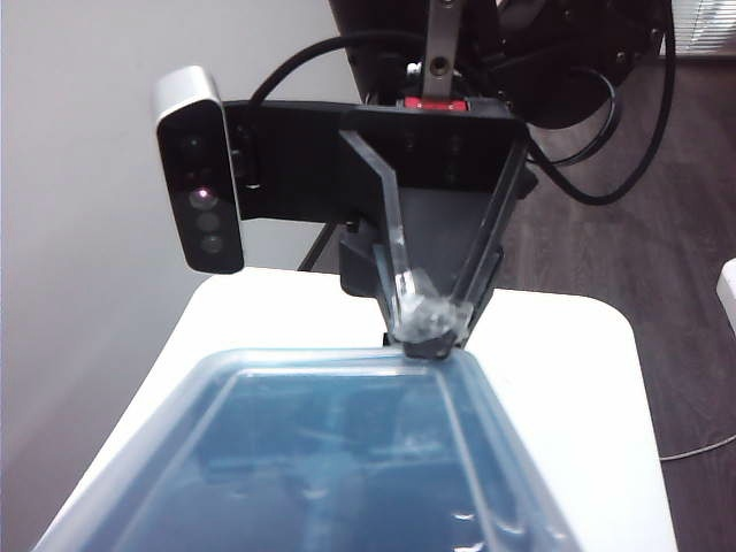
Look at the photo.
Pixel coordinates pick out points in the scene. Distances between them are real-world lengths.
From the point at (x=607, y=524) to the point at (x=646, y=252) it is 1.892 m.
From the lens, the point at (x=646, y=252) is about 2.033 m away.
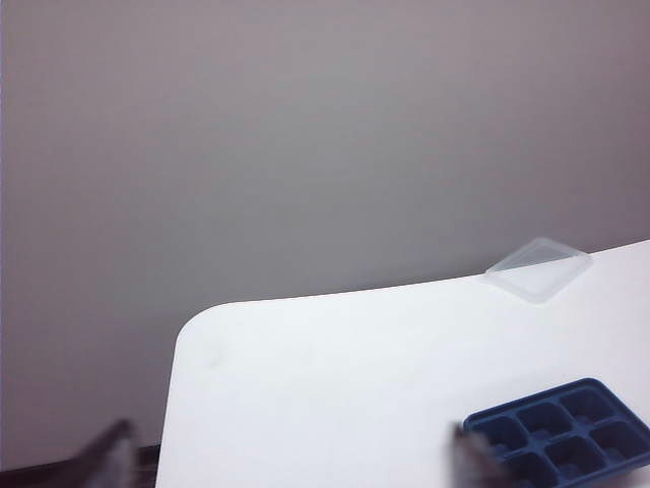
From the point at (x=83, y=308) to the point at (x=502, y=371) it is 0.700 m.
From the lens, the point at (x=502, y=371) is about 0.396 m away.
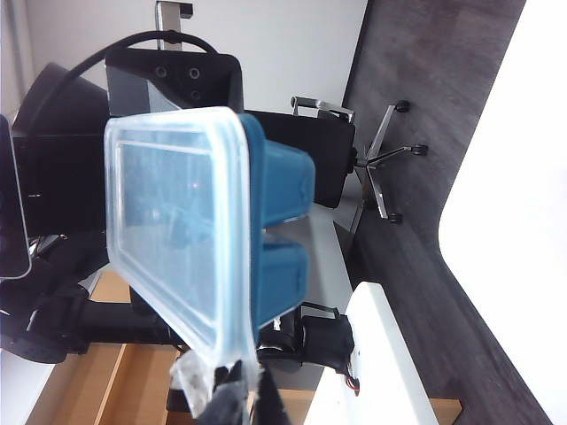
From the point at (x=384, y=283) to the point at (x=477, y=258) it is 1.946 m.
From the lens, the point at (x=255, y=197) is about 0.098 m away.
